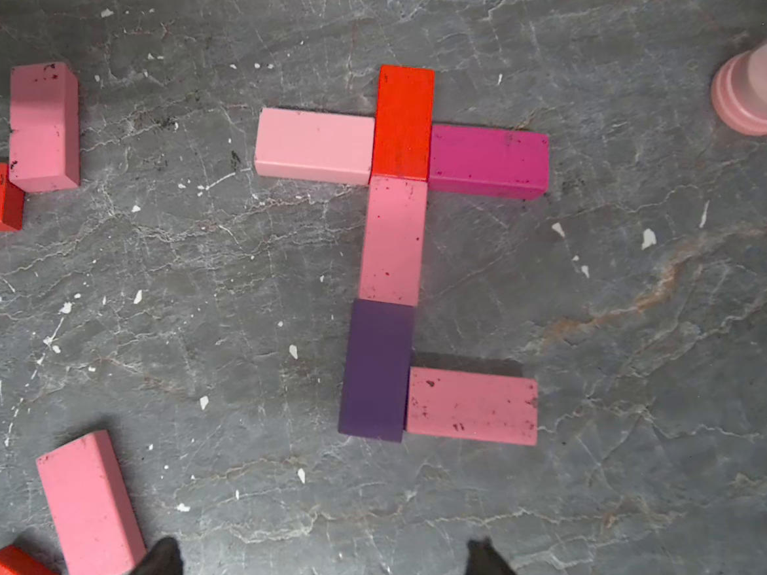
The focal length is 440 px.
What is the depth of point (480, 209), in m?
0.236
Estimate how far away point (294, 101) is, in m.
0.246
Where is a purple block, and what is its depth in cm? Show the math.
Position in the image: (380, 329)
Edges: (345, 366), (409, 374)
Size in the image = sqrt((409 - 345)^2 + (374 - 366)^2) = 64 px
Physical size: about 3.0 cm
Distance from the camera = focal length * physical size / size in the image = 440 * 3.0 / 64 = 20.6 cm
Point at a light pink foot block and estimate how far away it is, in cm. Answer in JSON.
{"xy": [79, 470], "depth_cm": 20.2}
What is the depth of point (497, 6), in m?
0.254
